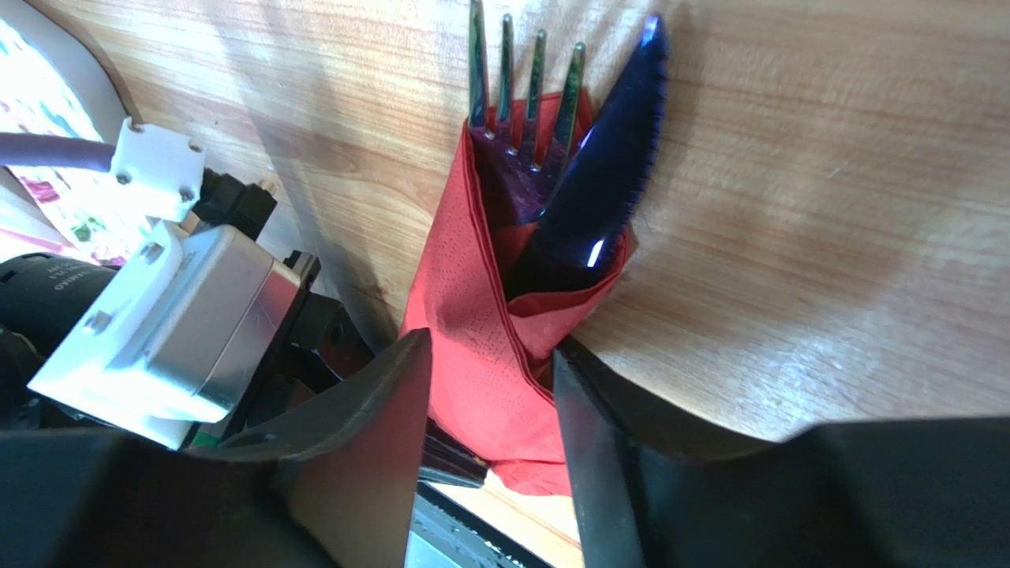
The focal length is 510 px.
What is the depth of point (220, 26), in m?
0.146
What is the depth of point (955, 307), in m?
0.082
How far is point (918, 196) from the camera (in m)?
0.075
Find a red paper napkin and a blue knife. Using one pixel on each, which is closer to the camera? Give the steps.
Red paper napkin: pixel (486, 320), depth ≈ 13.3 cm
Blue knife: pixel (604, 178), depth ≈ 10.0 cm
Compare the depths: 10.0 < 13.3
Closer to the camera: blue knife
